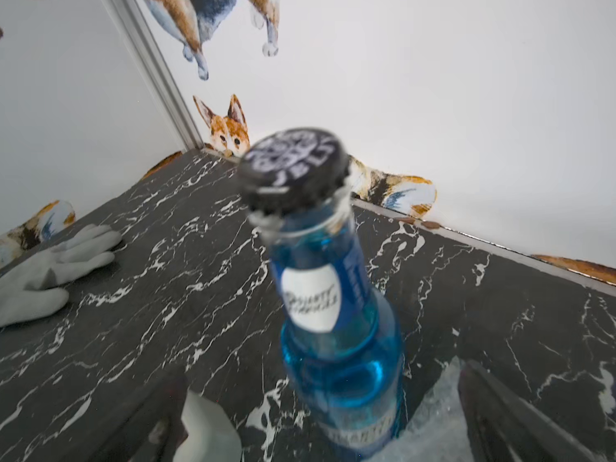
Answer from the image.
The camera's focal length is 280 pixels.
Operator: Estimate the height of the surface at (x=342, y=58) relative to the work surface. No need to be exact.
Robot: roughly 154mm
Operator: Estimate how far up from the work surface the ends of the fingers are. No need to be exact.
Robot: roughly 145mm
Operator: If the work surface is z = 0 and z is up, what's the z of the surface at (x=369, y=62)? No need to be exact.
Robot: roughly 151mm
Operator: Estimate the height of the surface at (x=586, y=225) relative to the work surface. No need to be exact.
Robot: roughly 27mm
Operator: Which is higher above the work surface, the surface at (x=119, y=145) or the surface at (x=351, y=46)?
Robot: the surface at (x=351, y=46)
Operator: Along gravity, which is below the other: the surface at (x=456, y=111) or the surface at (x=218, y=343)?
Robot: the surface at (x=218, y=343)
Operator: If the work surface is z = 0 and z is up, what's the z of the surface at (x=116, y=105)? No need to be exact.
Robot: roughly 108mm
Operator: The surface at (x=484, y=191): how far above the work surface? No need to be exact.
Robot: roughly 35mm
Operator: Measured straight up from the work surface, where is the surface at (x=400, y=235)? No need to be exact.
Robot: roughly 0mm
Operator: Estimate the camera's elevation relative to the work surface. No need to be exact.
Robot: roughly 245mm
